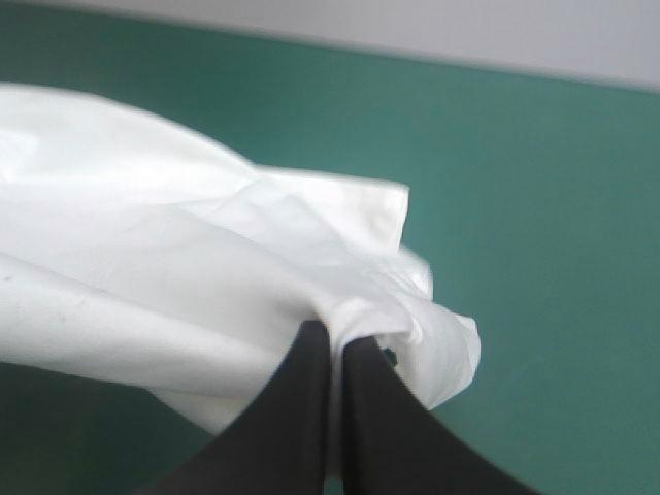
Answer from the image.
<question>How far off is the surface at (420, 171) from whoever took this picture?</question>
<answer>14.6 inches.</answer>
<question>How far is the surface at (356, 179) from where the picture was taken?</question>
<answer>14.4 inches.</answer>
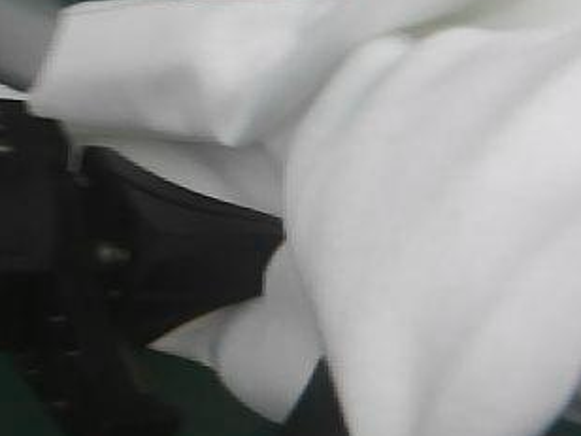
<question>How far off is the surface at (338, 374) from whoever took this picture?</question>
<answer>4.1 inches.</answer>
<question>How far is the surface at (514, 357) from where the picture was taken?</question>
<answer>3.9 inches.</answer>
